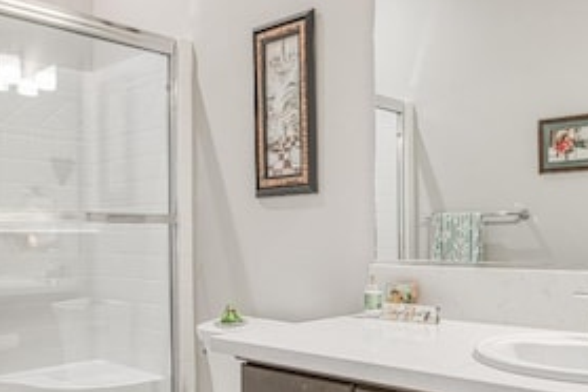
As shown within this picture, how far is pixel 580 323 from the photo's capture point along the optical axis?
1.43m

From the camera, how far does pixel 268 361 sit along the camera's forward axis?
146cm

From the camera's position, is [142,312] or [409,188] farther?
[142,312]

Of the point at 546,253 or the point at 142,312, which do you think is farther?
the point at 142,312

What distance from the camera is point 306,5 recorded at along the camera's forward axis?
2250mm

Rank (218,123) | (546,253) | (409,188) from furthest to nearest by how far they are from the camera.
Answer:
(218,123) > (409,188) > (546,253)

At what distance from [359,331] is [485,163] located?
0.57 meters

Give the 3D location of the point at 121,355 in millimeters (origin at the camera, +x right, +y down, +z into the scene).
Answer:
(-659, 638, 2704)

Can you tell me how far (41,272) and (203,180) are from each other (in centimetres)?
67

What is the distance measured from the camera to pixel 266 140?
2358 millimetres

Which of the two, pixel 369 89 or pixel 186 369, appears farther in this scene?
pixel 186 369

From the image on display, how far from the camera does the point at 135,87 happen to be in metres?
2.77

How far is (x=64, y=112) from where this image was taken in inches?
106

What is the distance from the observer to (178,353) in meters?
2.69

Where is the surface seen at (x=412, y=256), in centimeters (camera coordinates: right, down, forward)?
(35, 18, 186)

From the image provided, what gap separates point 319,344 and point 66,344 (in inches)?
60.9

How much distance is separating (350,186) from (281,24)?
0.65m

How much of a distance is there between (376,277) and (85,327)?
1.32m

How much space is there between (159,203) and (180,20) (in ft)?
2.49

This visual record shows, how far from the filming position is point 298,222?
7.36ft

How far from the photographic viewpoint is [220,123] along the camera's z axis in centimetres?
263

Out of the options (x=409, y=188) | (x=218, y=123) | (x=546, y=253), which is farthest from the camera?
(x=218, y=123)

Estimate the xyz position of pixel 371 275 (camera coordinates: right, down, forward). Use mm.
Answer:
(244, 243, 1948)
